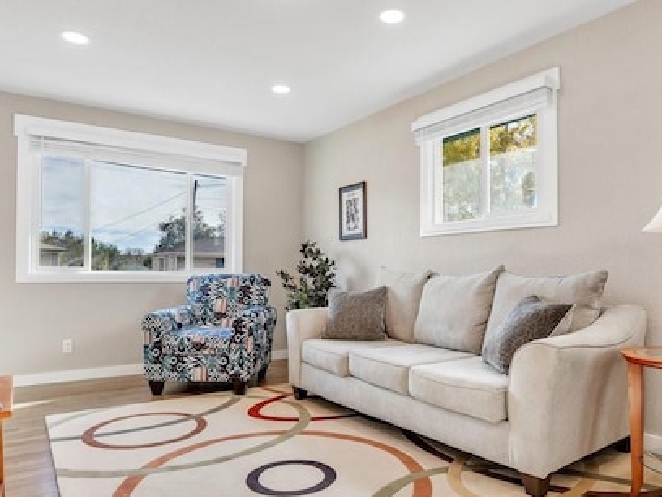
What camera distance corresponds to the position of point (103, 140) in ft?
15.3

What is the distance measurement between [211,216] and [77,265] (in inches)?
51.5

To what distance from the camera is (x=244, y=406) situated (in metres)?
3.46

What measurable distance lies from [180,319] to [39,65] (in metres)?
2.06

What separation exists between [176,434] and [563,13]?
323cm

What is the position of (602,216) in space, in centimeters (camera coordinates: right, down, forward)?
(154, -18, 275)

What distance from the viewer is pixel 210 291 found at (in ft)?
14.7

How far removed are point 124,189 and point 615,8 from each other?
414 centimetres

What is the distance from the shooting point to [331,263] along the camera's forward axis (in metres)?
5.01

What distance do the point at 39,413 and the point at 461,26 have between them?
3.64 m

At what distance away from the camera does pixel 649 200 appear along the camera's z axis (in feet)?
8.32

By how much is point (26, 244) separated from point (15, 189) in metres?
0.45

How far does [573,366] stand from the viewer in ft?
6.58

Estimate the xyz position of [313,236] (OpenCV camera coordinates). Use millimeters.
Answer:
(-171, -120, 5524)

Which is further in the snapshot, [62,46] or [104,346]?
[104,346]

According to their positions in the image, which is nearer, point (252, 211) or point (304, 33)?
point (304, 33)

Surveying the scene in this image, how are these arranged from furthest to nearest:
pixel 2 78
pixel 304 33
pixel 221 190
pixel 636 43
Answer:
pixel 221 190 → pixel 2 78 → pixel 304 33 → pixel 636 43

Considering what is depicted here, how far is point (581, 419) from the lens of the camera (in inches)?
83.1

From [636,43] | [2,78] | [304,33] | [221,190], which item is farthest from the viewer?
[221,190]

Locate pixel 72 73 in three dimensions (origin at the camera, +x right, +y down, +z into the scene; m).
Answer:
(-1.87, -1.25, 3.90)

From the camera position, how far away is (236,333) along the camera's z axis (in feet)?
12.6

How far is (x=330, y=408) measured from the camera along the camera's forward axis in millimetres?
3387

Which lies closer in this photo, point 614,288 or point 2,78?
point 614,288
